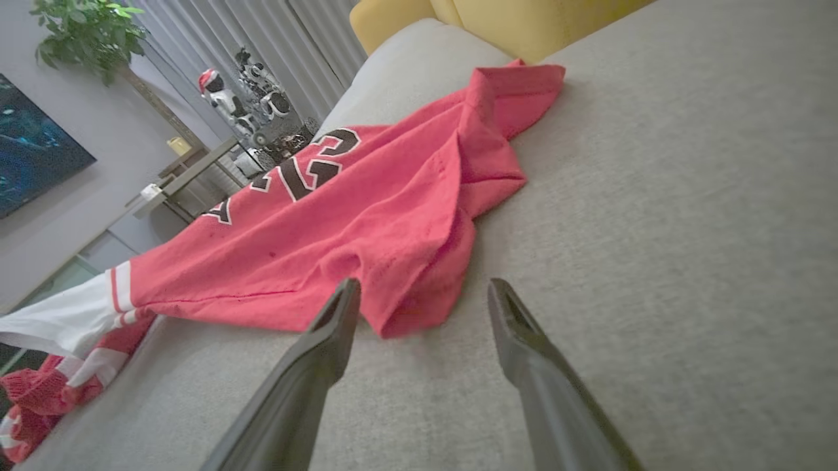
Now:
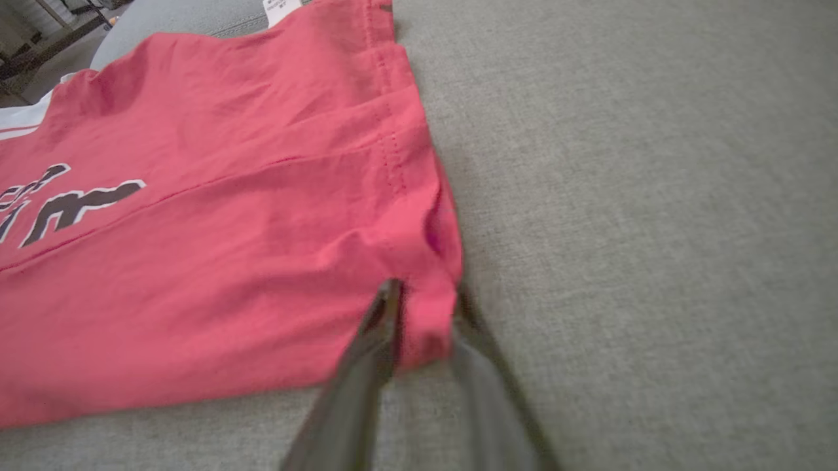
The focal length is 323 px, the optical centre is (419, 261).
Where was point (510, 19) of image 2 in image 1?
[596, 69]
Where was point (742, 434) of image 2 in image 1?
out of view
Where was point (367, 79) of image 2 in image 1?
[502, 120]
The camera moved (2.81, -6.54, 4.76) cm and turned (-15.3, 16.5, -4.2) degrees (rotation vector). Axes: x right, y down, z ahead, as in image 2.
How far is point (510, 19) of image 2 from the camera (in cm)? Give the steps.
In image 1: (596, 69)
Lens distortion: small
Corrected for the turn = (596, 69) rotated by (15.3, -16.5, 4.2) degrees = (529, -24)
Shift in y = -24 − 19 = -43 px
Pixels from centre = -24 − 261 = -285 px
Depth = (focal length × move down − pixels from centre × move ahead) / shift = (323 × (-6.54) − (-285) × 4.76) / (-43) = (-2112.42 − (-1356.6)) / (-43) = -755.82 / (-43) = 17.6 cm
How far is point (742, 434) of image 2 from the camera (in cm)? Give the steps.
In image 1: out of view, so can't triangulate
Depth by eye ≈ 7.5 cm
